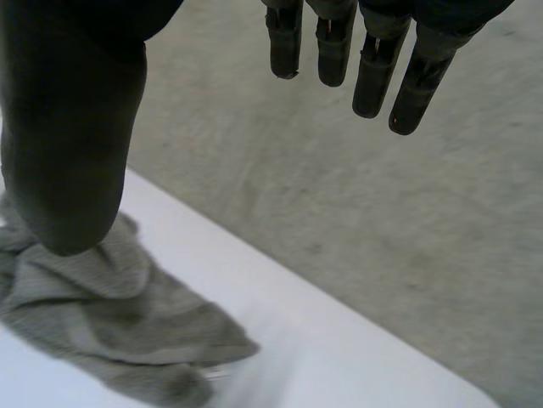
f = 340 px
Is pixel (153, 95) further away from the camera than pixel (354, 87)? Answer yes or no. Yes
In this picture, how far from the camera is pixel (502, 363) (millimetres)? It's about 617 mm away.
Note to self: check how much farther pixel (177, 20) is from the camera than pixel (478, 127). In millimetres, please. Just about 158 mm.
From where this photo was taken, how far away is pixel (468, 68) (millimetres)? Close to 566 mm.
Please give distance of pixel (153, 95) from pixel (354, 87). In millimetres, please. Somewhere around 459 mm.
What depth would a depth sensor at the camera report for pixel (244, 275) (millimetres)? The depth is 624 mm.
